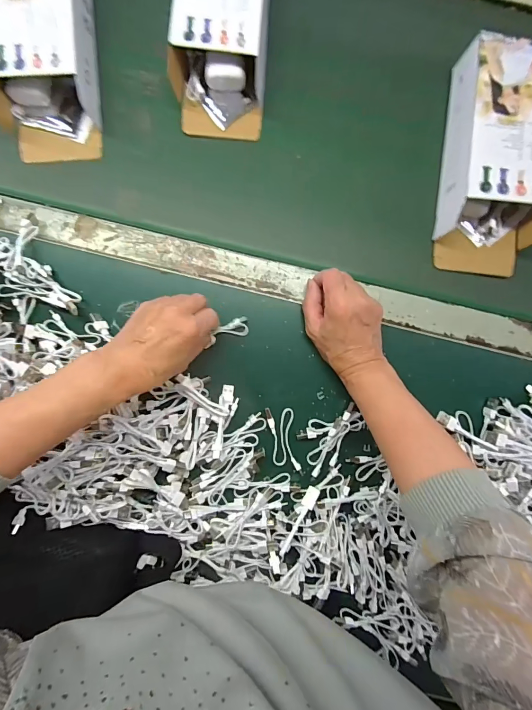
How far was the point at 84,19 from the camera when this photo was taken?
0.42 m

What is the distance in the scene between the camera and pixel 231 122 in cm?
44.7

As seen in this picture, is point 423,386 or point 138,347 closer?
point 138,347

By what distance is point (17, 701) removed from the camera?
0.17 metres

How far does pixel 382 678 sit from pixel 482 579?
0.09 metres

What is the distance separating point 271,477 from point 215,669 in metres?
0.21

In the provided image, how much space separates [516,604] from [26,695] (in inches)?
10.57

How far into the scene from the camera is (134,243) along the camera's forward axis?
43.1 cm

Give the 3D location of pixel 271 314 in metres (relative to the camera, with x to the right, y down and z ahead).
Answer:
(0.006, -0.048, 0.425)

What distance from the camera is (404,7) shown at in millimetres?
464

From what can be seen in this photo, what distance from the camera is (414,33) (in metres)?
0.47

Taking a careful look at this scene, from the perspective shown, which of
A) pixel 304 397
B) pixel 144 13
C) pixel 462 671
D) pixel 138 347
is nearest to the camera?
pixel 462 671

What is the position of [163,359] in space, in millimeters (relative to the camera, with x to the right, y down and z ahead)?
(-94, 4, 331)

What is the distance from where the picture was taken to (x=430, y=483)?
286 millimetres

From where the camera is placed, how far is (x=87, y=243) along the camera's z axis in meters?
0.43

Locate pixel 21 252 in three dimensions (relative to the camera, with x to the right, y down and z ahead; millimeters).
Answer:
(-272, -114, 402)

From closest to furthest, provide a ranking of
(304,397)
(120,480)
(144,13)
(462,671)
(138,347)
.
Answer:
(462,671), (138,347), (120,480), (304,397), (144,13)

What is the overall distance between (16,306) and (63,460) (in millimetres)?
180

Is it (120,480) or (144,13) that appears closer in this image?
(120,480)

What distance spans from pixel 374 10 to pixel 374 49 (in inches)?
1.93

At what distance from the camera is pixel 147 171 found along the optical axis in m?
0.46

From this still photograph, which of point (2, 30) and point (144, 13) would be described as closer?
point (2, 30)

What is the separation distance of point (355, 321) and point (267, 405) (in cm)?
13.5
